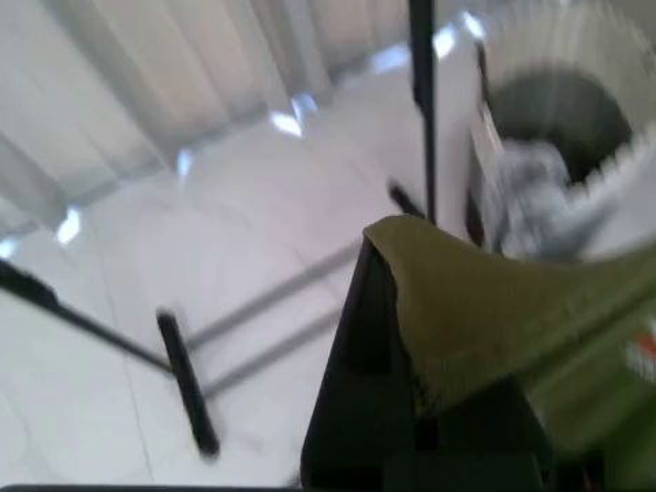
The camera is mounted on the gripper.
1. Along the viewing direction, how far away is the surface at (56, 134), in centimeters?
131 cm
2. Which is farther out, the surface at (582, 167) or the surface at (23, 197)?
the surface at (23, 197)
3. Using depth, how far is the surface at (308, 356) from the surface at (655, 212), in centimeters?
95 cm
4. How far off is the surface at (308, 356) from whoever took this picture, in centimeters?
107 cm
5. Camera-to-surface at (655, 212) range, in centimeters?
106 cm
